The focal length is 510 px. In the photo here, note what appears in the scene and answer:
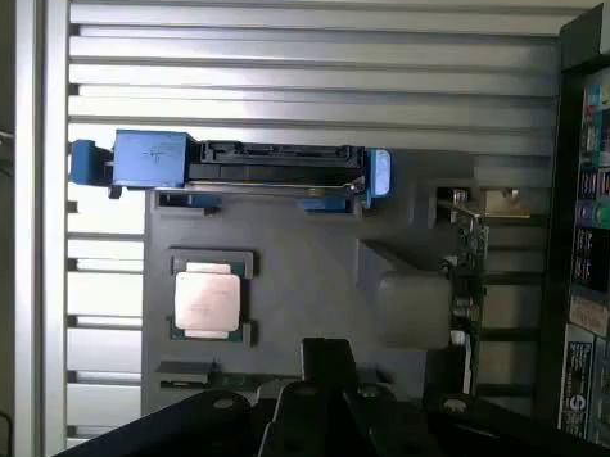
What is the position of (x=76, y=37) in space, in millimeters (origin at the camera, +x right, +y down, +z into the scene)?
(-156, -131, 334)

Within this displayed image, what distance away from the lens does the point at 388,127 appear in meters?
0.340

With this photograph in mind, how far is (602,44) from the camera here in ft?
0.916

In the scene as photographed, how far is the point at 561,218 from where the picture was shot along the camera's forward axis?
328mm

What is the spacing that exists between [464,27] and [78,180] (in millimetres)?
271

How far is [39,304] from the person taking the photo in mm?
349

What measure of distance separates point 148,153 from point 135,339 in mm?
207

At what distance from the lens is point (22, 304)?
343mm

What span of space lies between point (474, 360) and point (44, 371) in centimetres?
28.7

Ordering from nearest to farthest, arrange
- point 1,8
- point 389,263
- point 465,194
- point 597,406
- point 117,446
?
point 117,446 → point 389,263 → point 465,194 → point 597,406 → point 1,8

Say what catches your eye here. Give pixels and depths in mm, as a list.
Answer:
- CPU chip [211,298]: 325 mm
- holder [310,266]: 338 mm

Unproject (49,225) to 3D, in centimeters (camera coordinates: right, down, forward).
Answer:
(-17.7, -0.2, 34.1)

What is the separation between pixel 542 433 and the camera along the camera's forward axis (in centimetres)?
9.5

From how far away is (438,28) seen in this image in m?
0.335

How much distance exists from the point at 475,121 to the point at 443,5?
0.080 m

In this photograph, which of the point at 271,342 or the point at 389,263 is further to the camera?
the point at 271,342

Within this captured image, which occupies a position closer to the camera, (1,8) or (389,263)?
(389,263)

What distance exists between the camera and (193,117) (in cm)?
33.8
